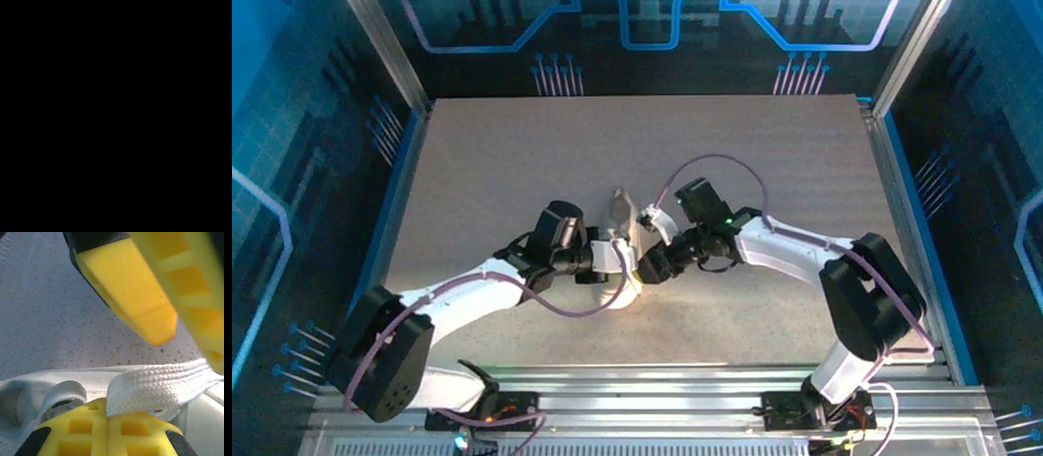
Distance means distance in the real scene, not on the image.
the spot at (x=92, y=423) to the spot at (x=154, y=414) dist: 6 cm
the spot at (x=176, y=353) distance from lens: 18 cm
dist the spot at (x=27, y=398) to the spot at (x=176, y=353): 14 cm
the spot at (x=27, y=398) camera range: 14 cm
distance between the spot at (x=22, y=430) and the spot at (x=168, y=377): 12 cm
